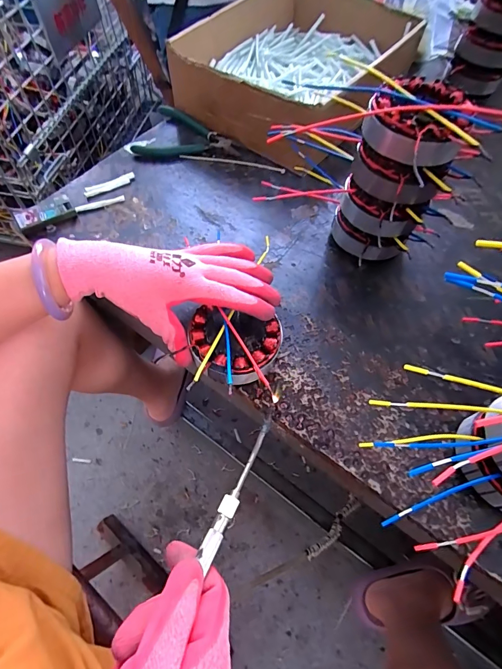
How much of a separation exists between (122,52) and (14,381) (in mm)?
1195

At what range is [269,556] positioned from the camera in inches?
28.97

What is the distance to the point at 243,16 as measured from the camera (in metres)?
0.542

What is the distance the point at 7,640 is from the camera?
24.7 centimetres

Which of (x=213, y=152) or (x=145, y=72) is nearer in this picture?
(x=213, y=152)

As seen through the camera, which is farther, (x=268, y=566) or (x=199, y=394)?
(x=199, y=394)

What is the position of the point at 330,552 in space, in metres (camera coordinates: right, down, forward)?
(0.171, 0.471, 0.761)

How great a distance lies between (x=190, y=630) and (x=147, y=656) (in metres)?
0.030

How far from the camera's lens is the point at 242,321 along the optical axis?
375mm

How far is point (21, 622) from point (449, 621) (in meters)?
0.597

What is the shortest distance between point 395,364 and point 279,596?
2.023 ft

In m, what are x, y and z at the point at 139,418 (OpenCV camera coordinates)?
(-0.280, 0.212, 0.878)

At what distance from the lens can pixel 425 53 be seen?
63.1 cm

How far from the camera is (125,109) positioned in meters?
1.191

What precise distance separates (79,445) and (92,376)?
0.487m

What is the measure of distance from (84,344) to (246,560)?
0.584 meters

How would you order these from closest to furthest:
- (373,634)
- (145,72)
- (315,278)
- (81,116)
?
(315,278)
(373,634)
(81,116)
(145,72)

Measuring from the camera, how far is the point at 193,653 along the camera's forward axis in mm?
189

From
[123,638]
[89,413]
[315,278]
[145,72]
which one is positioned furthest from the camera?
[145,72]

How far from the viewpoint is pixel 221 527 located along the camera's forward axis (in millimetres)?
249

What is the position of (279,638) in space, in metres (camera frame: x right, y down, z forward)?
(0.054, 0.591, 0.676)

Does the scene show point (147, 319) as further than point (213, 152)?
No

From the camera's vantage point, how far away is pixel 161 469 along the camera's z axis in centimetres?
82.3
